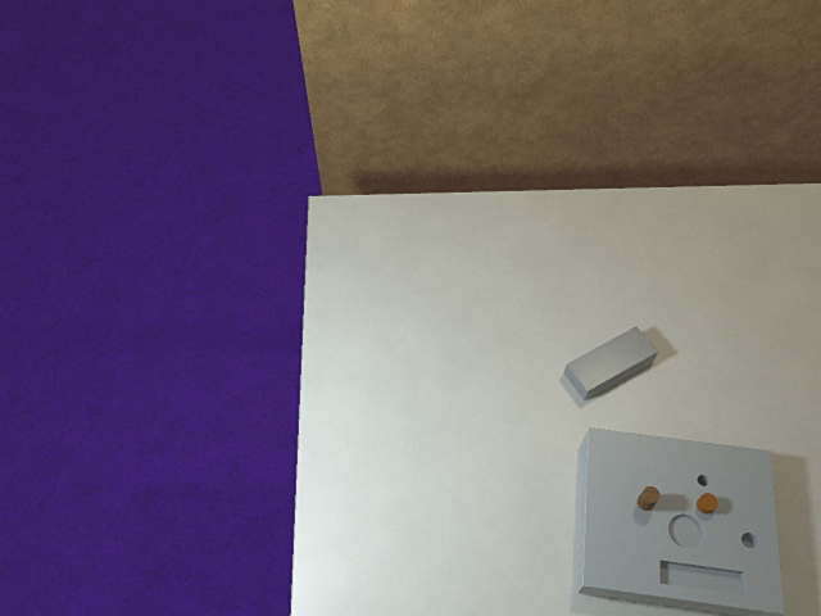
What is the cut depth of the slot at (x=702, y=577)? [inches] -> 0.4 inches
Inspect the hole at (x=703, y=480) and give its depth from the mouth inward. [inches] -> 0.6 inches
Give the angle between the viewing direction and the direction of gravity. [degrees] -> 31°
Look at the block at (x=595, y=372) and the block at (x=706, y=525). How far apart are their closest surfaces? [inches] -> 2.0 inches
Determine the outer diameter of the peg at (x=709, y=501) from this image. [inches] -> 0.8 inches
